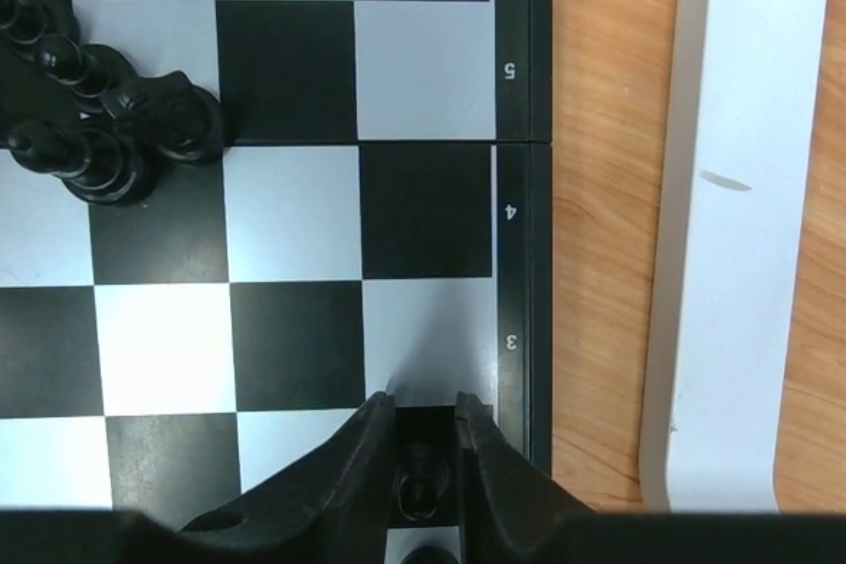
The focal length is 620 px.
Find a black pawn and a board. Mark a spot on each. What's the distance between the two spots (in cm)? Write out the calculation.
Black pawn: pixel (97, 161), depth ≈ 13.0 cm
Board: pixel (110, 356), depth ≈ 14.8 cm
Offset in the image plane ≈ 4.2 cm
Depth offset = 14.8 - 13.0 = 1.8 cm
Distance = √(offset in the image plane² + depth offset²) = √(4.2² + 1.8²) = 4.6 cm
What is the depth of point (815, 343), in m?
0.176
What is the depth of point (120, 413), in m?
0.149
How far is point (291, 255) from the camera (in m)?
0.148
